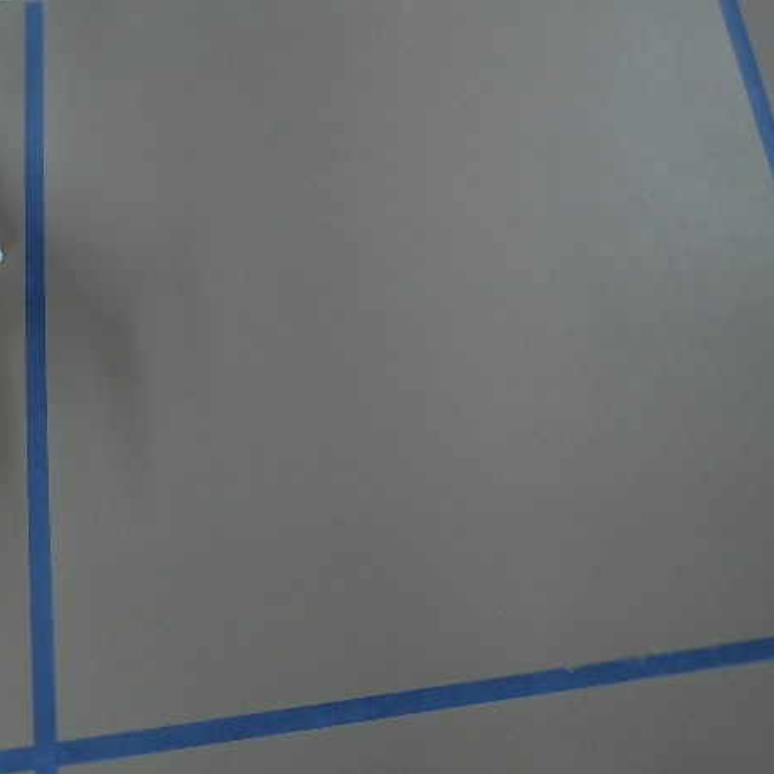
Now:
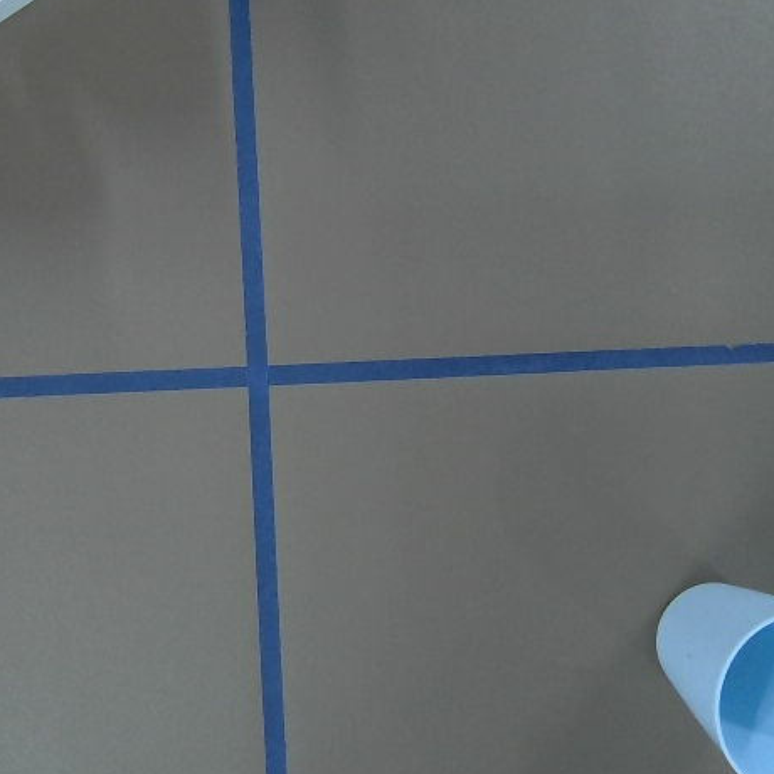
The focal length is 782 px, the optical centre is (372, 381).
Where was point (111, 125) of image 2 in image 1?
out of view
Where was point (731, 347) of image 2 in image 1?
[572, 670]
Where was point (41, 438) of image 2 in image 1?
out of view
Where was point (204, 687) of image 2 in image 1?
out of view
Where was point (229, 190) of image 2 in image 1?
[19, 549]
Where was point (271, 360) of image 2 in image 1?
[61, 736]
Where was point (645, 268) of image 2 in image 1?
[466, 590]
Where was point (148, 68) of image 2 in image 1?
out of view
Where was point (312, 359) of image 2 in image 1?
[106, 730]
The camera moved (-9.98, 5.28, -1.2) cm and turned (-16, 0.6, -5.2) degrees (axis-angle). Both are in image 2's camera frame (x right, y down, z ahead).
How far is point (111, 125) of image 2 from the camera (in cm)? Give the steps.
Match in image 1: out of view, so can't triangulate
Depth by eye ~ 37.6 cm
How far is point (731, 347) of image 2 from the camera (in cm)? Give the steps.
Match in image 1: (572, 670)
Lens distortion: small
Corrected for the turn = (572, 670) rotated by (16, -0.6, 5.2) degrees = (535, 455)
Parallax in x = 535 - 731 = -196 px
Pixels from centre = 535 - 372 = 163 px
Depth = (focal length * move right - pixels from centre * move ahead) / parallax = (782 * (-9.98) - 163 * (-1.2)) / (-196) = (-7804.36 - (-195.6)) / (-196) = -7608.76 / (-196) = 38.8 cm
